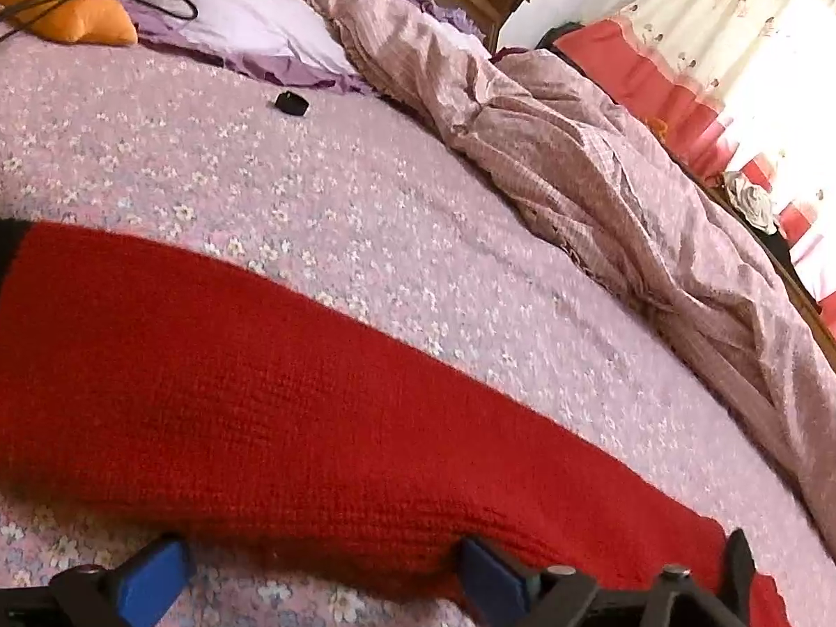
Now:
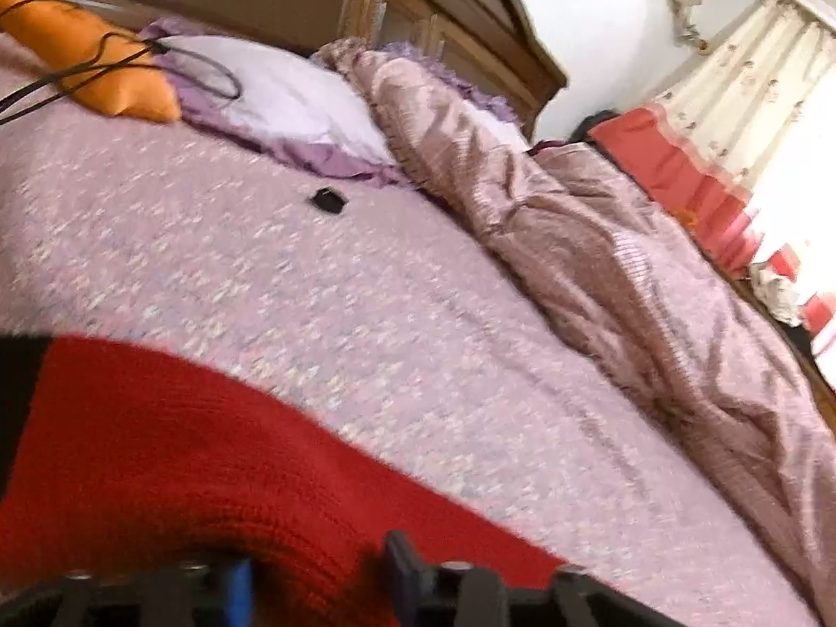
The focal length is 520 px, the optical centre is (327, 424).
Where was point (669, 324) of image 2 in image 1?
[640, 216]
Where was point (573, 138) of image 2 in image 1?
[537, 46]
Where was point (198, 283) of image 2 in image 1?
[168, 176]
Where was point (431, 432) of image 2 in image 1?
[405, 301]
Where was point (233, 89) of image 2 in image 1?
[189, 11]
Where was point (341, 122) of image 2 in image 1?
[299, 36]
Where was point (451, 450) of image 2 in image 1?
[425, 318]
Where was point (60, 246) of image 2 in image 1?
[31, 155]
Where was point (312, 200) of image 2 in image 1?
[274, 105]
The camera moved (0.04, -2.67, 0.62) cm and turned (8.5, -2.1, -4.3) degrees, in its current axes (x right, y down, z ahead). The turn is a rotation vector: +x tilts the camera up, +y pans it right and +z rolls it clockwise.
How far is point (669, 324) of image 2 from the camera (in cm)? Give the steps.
In image 1: (640, 216)
Lens distortion: too large to triangulate
Estimated depth ≈ 53.6 cm
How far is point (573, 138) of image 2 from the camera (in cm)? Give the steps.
In image 1: (537, 46)
Lens distortion: too large to triangulate
Estimated depth ≈ 197.6 cm
